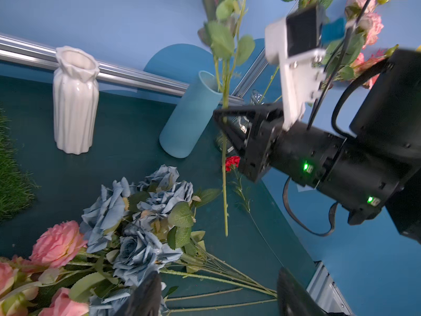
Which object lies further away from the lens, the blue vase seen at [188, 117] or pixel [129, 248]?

The blue vase seen at [188, 117]

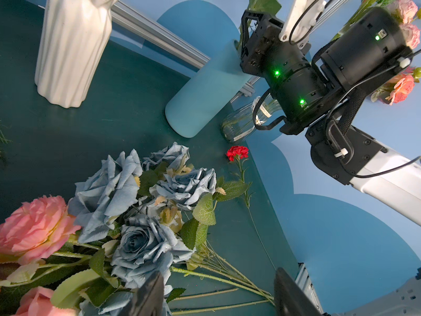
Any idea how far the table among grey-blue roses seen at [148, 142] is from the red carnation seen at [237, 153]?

27.0 cm

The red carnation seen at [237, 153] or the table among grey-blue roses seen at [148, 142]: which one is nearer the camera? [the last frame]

The table among grey-blue roses

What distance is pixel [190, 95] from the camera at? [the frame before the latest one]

40.2 cm

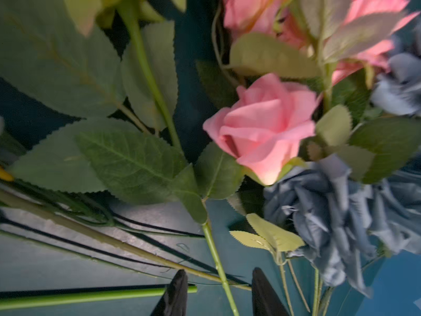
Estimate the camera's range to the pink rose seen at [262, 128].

8.5 cm

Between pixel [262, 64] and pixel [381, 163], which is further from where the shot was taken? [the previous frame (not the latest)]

Pixel [262, 64]

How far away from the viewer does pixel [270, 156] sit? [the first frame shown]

19.3 cm

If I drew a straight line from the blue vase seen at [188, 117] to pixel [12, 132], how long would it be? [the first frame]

31.1 cm

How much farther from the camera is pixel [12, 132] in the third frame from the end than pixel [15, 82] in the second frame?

7.2 cm

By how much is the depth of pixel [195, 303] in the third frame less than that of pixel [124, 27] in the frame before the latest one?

21.3 cm

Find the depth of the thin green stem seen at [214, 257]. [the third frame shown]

14.1 cm

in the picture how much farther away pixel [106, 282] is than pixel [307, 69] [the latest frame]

3.2 cm

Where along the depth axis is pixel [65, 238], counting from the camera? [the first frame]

23.4 cm

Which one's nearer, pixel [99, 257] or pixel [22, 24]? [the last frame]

Pixel [22, 24]

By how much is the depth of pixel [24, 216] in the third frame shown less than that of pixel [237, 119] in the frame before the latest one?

46.8 cm

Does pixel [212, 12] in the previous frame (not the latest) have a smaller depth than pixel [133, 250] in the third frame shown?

Nope

